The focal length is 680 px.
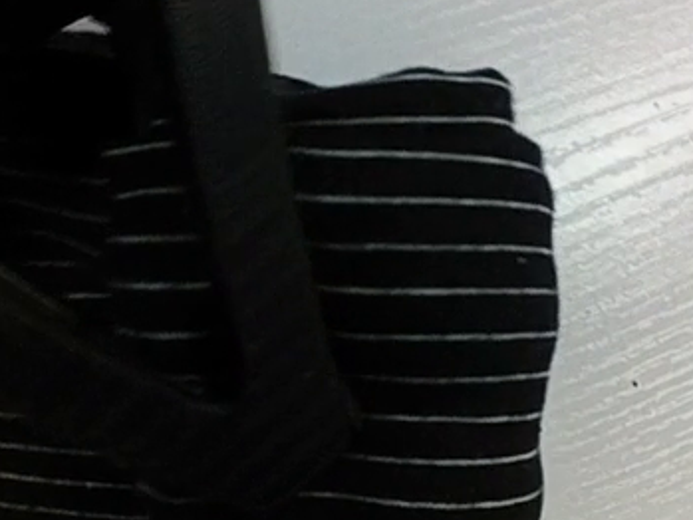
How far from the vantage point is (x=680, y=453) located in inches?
3.82

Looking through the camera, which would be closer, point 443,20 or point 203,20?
point 203,20

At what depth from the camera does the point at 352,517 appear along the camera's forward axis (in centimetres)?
7.4

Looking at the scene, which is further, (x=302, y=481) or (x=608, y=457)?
(x=608, y=457)

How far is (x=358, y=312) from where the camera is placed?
7.6 centimetres

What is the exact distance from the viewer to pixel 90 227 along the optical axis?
0.102 m

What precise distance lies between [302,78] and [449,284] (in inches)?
2.08

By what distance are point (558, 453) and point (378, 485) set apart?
4.0cm

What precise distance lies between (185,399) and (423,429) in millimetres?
27

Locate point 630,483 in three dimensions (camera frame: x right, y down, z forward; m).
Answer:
(0.045, 0.036, 0.098)

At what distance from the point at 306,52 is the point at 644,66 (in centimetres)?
5.8

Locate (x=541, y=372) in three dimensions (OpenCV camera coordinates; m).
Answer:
(0.023, 0.013, 0.077)

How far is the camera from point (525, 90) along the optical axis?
0.105 meters

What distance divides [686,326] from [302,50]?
7.8 cm

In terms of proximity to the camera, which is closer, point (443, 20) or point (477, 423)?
point (477, 423)

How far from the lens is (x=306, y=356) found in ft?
0.227

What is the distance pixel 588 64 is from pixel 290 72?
5.0 cm

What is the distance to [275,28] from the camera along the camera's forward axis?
0.113 m

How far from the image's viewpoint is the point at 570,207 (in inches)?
4.04

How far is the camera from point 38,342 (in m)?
0.057

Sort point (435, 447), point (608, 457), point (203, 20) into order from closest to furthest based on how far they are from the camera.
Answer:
point (203, 20) < point (435, 447) < point (608, 457)

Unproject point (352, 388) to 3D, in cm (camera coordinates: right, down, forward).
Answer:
(0.1, 1.4, 7.6)

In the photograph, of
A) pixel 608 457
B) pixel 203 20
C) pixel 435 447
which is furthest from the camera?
pixel 608 457
